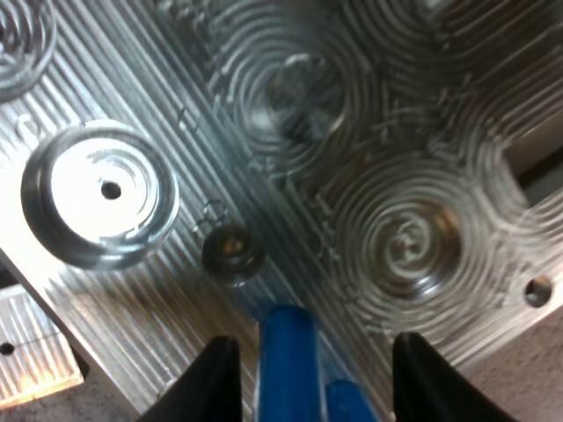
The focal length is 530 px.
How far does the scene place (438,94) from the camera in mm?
155

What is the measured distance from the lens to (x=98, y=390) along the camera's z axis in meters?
0.218

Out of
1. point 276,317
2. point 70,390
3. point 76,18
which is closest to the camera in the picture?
point 76,18

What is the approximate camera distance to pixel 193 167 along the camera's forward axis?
14.9 cm

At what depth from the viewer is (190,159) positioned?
5.84 inches

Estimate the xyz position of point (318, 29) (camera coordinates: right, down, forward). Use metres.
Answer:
(0.008, -0.051, 0.146)

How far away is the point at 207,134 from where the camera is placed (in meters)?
0.148

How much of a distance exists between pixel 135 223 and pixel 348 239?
0.204 ft

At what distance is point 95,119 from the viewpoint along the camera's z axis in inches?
5.61

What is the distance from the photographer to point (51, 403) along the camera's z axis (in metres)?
0.215

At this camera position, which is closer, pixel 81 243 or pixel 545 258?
pixel 81 243

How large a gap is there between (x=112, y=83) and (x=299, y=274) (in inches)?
2.93

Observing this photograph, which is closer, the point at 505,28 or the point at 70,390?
the point at 505,28

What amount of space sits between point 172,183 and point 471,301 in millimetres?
100

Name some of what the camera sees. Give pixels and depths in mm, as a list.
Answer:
- upright blue cylinder (286,352): 136 mm

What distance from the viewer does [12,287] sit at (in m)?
0.177

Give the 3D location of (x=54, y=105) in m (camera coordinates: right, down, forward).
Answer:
(-0.061, -0.030, 0.140)

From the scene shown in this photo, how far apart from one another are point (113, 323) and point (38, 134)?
0.184 ft
